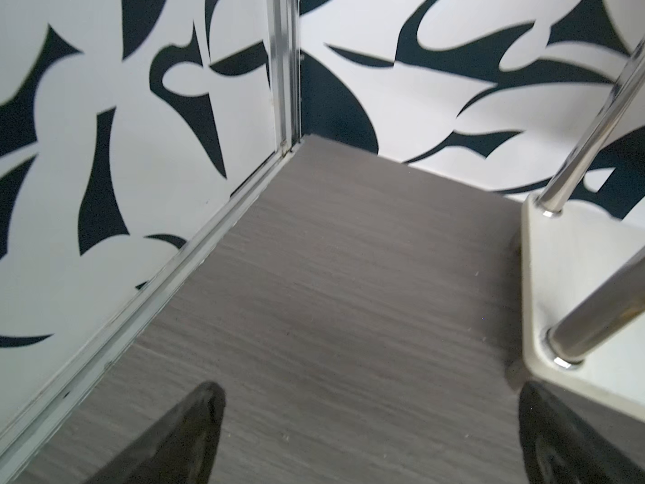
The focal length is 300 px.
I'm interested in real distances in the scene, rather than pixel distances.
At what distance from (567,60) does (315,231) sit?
0.360m

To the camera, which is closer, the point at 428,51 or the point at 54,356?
the point at 54,356

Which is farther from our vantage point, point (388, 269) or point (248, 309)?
point (388, 269)

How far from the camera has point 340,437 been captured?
22.8cm

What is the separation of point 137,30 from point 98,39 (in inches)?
1.36

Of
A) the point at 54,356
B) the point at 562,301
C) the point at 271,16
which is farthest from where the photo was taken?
the point at 271,16

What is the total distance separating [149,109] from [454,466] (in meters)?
0.377

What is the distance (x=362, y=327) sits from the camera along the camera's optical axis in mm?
283

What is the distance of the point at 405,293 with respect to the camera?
30.7 cm

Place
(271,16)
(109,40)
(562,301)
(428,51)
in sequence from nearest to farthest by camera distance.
(562,301)
(109,40)
(428,51)
(271,16)

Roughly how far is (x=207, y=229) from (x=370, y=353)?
25.4cm

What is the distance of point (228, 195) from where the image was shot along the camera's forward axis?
453 millimetres

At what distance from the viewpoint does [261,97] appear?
456 millimetres

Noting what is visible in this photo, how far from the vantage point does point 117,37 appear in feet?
0.843

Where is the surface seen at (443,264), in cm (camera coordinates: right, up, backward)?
(14.0, -2.3, -33.3)

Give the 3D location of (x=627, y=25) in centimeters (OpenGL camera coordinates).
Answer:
(33.7, 22.4, -28.1)

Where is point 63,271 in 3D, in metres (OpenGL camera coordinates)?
(-0.207, -0.022, -0.284)

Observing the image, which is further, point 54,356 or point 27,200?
point 54,356

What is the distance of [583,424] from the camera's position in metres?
0.063

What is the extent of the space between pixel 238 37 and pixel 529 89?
37.2 centimetres

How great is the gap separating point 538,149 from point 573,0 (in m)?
0.167

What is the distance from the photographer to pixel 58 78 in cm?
23.3

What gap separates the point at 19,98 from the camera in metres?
0.219
